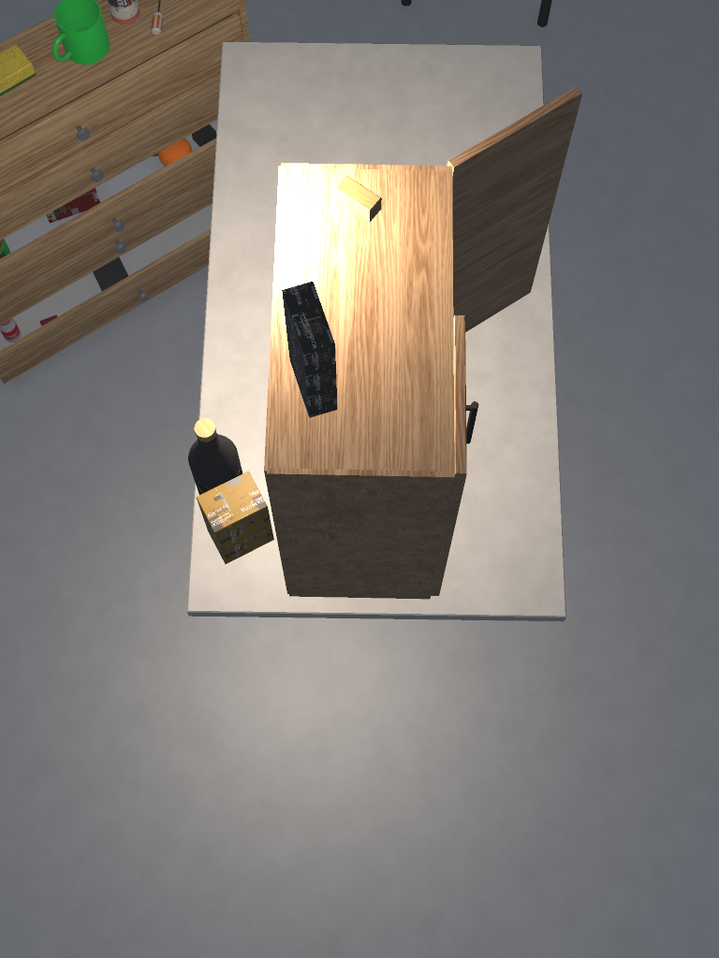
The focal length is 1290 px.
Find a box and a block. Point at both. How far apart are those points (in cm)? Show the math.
Box: at (236, 517), depth ≈ 193.8 cm
Block: at (358, 198), depth ≈ 164.8 cm
Difference in the image plane ≈ 45.6 cm
Depth difference = 193.8 − 164.8 = 29.0 cm
Distance = √(difference in the image plane² + depth difference²) = √(45.6² + 29.0²) = 54.0 cm
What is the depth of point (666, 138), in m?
3.41
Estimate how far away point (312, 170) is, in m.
1.70
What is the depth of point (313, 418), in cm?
157.1
